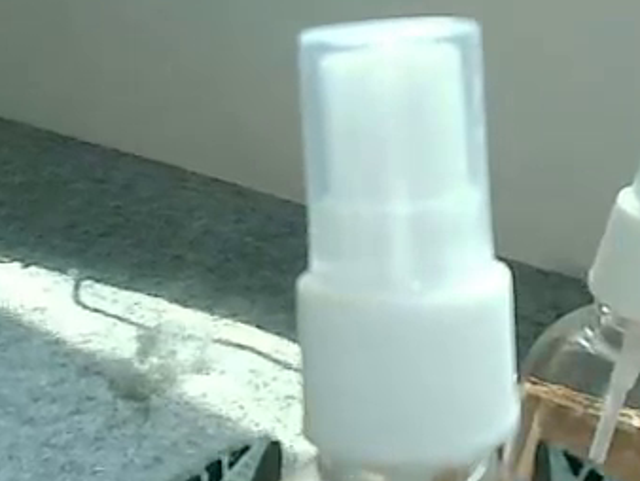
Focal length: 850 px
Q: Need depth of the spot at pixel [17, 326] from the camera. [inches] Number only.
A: 13.1
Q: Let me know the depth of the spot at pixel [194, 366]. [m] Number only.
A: 0.309
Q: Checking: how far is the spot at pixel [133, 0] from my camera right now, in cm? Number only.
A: 47.8
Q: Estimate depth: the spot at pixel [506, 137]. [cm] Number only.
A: 37.7
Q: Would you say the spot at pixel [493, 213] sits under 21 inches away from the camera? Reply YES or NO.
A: YES
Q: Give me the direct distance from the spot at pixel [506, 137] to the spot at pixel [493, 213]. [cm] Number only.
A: 3.7
